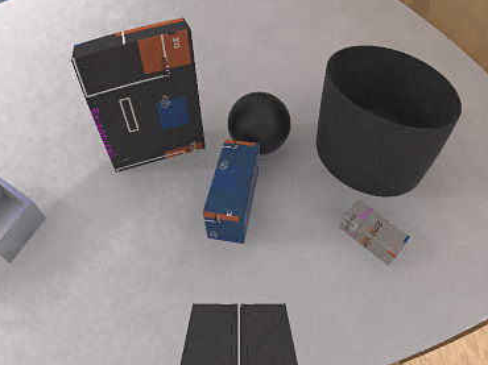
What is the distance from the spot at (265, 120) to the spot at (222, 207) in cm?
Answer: 8 cm
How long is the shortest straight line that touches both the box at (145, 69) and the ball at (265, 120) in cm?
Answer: 2 cm
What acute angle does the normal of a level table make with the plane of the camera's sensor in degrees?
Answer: 51 deg
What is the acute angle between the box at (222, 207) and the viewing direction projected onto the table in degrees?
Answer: 11 deg
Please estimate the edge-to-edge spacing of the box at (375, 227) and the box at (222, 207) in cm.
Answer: 7 cm
